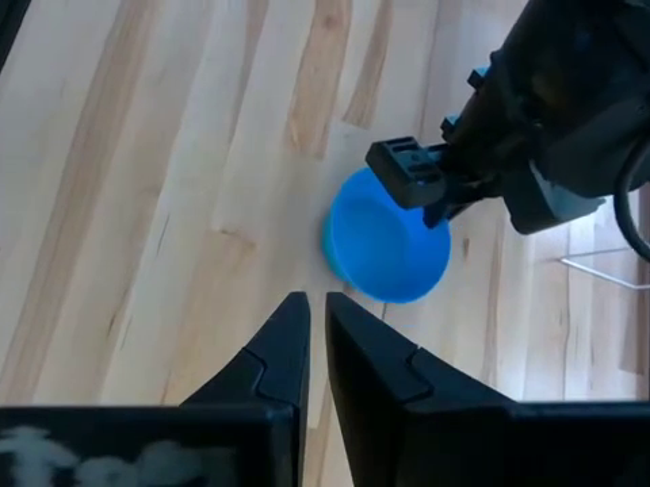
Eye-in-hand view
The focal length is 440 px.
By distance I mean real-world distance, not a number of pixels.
Input: Work out how far point (x=347, y=233) is from point (x=543, y=142).
Output: Approximately 20.4 centimetres.
Input: Estimate the distance that separates point (x=404, y=46) and point (x=30, y=53).
Output: Approximately 36.0 centimetres.
Input: Need the closer of point (x=404, y=46) and point (x=226, y=244) to the camera.
Output: Point (x=226, y=244).
Input: Could you estimate how far point (x=30, y=53) is from the camera?
Output: Approximately 32.8 centimetres.
Input: In this picture, how far from the camera is point (x=415, y=328)?
Output: Approximately 43.0 centimetres.
